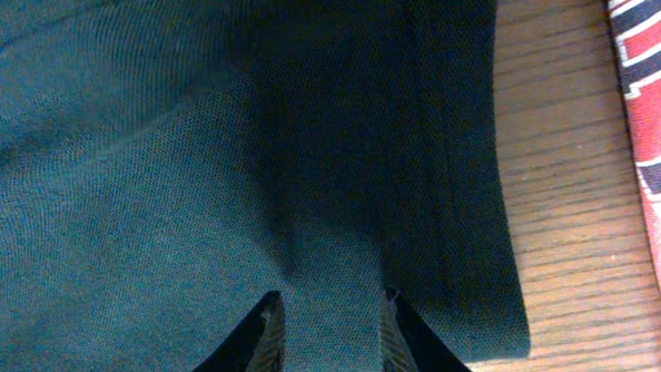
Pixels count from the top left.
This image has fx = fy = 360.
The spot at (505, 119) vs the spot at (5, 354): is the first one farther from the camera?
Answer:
no
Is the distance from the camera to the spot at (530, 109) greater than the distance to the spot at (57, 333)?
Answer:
no
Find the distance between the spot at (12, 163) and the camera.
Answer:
around 10.5 cm
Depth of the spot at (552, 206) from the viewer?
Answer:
around 10.6 cm
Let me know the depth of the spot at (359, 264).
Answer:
around 10.8 cm
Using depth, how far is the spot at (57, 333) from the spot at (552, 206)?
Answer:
around 16.8 cm
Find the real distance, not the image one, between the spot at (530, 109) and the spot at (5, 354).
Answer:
around 19.2 cm
